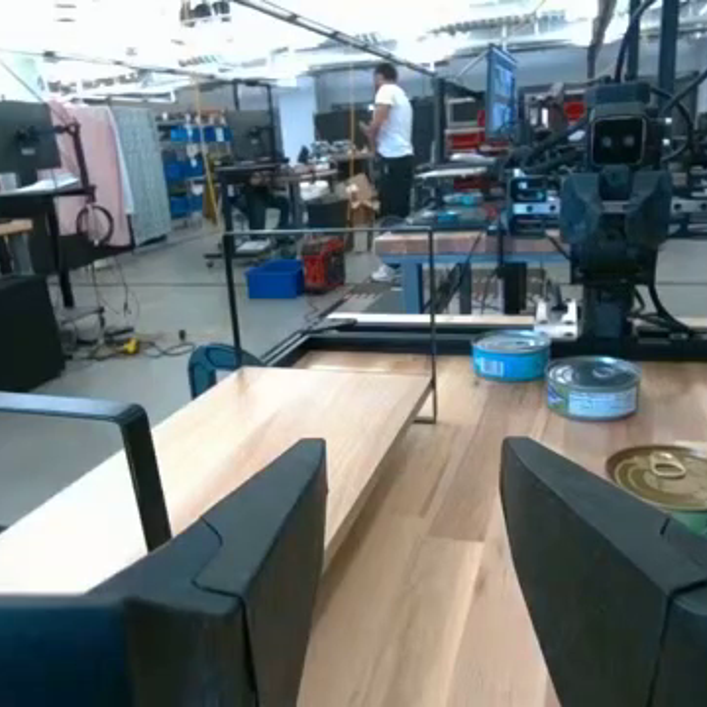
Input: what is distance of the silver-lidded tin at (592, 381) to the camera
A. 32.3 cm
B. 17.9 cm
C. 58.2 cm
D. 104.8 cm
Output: C
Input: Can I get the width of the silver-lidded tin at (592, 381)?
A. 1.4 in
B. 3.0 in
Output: B
